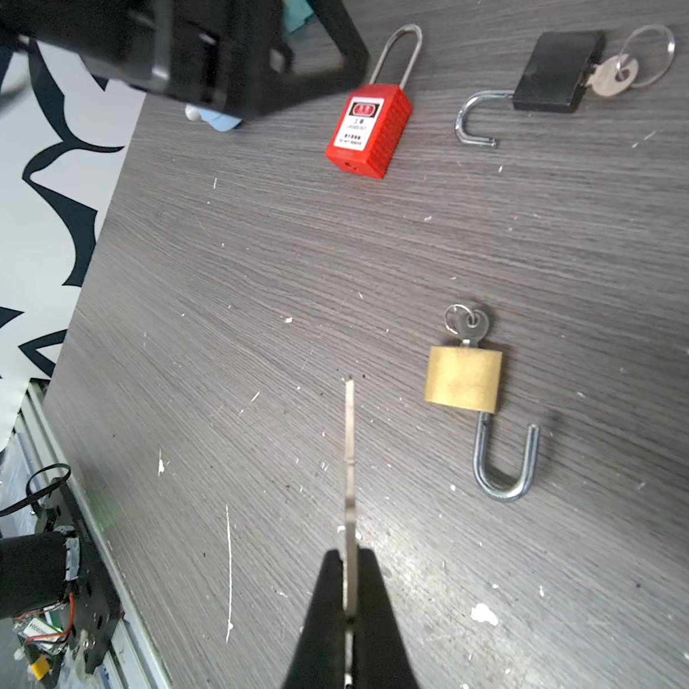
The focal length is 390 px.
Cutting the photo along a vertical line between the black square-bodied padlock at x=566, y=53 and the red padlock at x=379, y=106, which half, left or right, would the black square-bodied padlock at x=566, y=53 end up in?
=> right
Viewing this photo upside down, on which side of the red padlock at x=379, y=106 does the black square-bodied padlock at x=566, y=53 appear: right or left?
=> left
